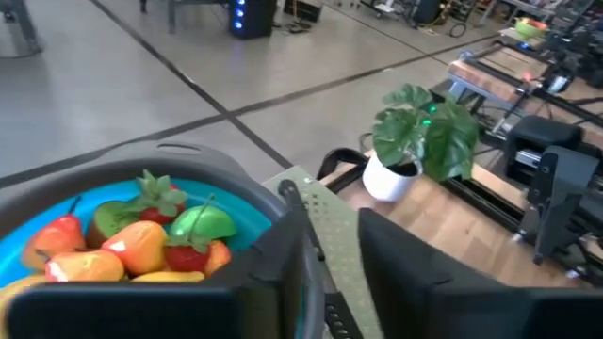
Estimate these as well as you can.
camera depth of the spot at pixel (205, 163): 0.24 metres.
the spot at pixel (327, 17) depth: 4.91 metres.
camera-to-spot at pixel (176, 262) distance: 0.18 metres.
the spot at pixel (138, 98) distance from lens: 2.19 metres.
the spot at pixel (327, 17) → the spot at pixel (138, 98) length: 3.72 metres.
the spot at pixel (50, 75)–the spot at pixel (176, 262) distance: 2.70 metres.
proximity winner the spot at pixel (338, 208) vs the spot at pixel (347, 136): The spot at pixel (338, 208).
